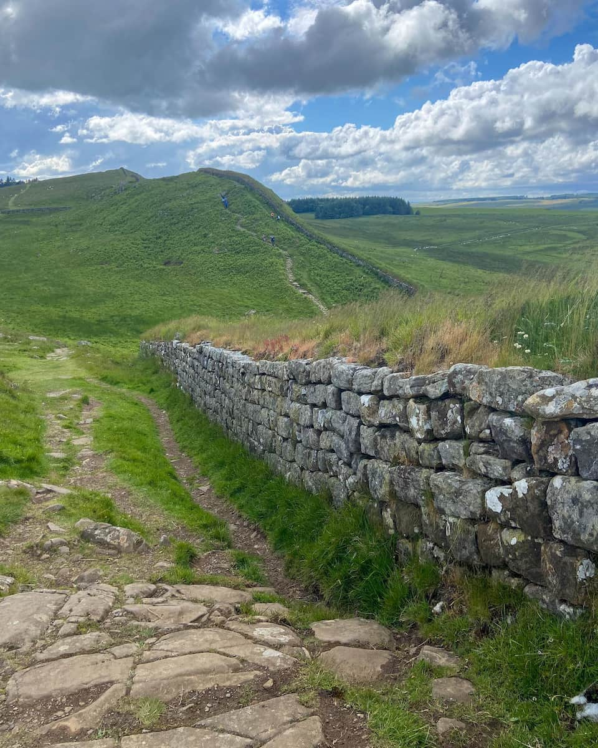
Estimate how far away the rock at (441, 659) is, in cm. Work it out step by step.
Opposite edges: (419, 653), (460, 664)
Actual span ≈ 36.2 cm
Span in pixels = √((460 - 419)² + (664 - 653)²) = 42 px
Focal length ≈ 540 px
Depth = focal length · actual span / span in pixels = 540 · 36.2 / 42 = 465.4 cm
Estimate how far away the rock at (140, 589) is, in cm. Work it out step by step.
Opposite edges: (123, 590), (156, 590)
Actual span ≈ 36.5 cm
Span in pixels = 156 - 123 = 33 px
Depth = focal length · actual span / span in pixels = 540 · 36.5 / 33 = 597.3 cm
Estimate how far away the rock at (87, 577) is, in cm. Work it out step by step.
Opposite edges: (73, 584), (101, 572)
Actual span ≈ 35.2 cm
Span in pixels = √((101 - 73)² + (584 - 572)²) = 30 px
Depth = focal length · actual span / span in pixels = 540 · 35.2 / 30 = 633.6 cm
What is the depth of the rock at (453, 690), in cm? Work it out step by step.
Opposite edges: (431, 690), (474, 690)
Actual span ≈ 32.4 cm
Span in pixels = 474 - 431 = 43 px
Depth = focal length · actual span / span in pixels = 540 · 32.4 / 43 = 406.9 cm
